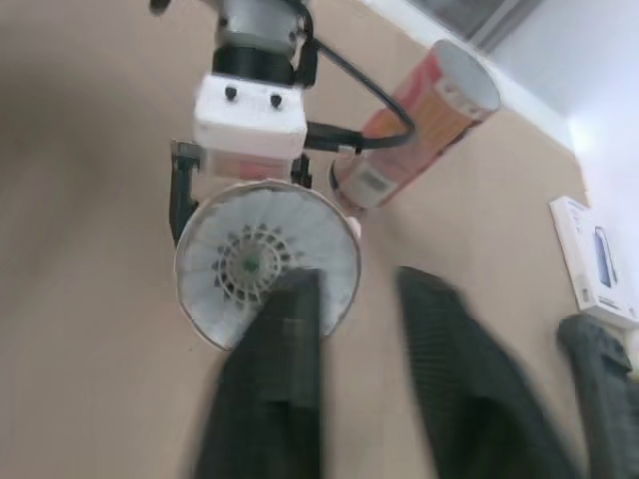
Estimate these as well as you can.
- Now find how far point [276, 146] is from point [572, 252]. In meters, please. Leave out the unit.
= 0.569
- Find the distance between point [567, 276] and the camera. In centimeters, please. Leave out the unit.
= 55.0
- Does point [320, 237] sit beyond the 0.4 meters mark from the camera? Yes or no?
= No.
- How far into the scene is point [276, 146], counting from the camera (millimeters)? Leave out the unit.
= 179
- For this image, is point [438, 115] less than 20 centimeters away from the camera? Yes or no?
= No.
